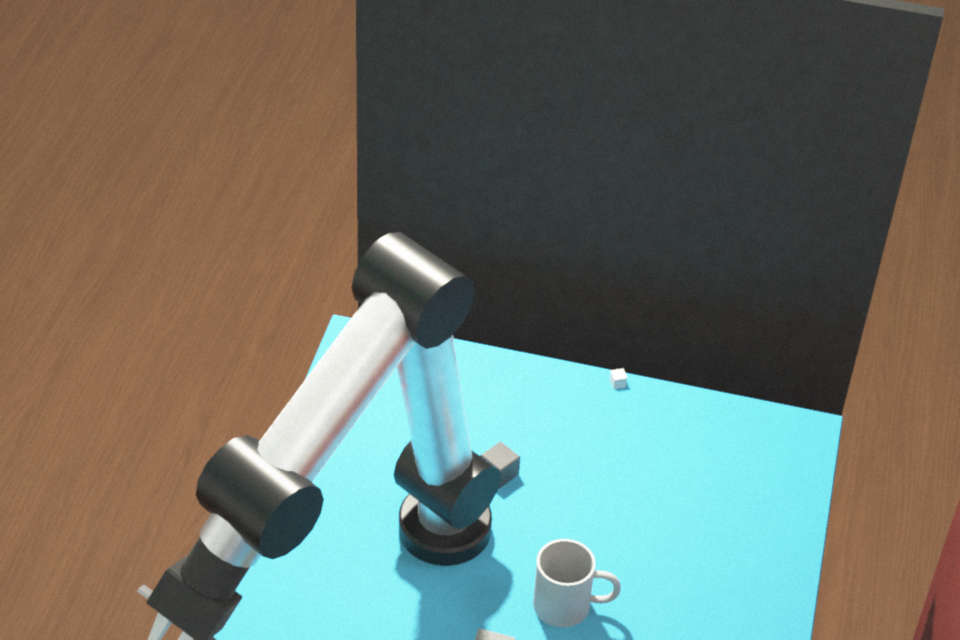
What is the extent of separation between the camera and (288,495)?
2.02 m

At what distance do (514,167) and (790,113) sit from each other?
1.375 ft

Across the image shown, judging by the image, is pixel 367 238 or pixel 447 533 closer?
pixel 447 533

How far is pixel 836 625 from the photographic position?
3527mm

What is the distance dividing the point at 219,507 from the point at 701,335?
107.4 cm

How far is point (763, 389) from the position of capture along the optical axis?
296.0 centimetres

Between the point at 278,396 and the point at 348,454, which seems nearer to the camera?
the point at 348,454

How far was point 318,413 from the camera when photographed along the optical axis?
6.809 ft

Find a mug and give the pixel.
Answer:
(567, 583)

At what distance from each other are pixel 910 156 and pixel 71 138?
1.98 metres

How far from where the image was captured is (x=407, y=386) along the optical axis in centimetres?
226.3

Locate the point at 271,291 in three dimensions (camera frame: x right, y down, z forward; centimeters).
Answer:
(-45.0, -6.2, 410.5)

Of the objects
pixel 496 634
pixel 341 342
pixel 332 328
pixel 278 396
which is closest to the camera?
pixel 341 342

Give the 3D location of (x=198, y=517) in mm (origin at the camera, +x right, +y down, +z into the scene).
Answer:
(-541, 379, 3649)

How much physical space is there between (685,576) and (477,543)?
0.28 meters

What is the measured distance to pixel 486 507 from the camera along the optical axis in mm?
2483

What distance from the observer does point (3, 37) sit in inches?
185.71

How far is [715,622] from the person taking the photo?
8.056 feet
